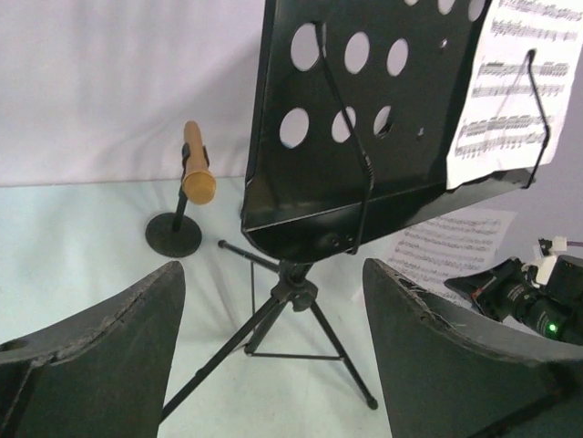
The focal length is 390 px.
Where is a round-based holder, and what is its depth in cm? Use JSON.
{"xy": [176, 244], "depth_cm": 78.6}
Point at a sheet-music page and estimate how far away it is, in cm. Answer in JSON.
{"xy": [540, 25], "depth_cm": 36.2}
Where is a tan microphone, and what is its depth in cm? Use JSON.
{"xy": [198, 180], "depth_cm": 57.1}
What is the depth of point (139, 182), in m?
0.885
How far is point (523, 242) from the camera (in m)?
0.830
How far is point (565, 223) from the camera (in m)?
0.758
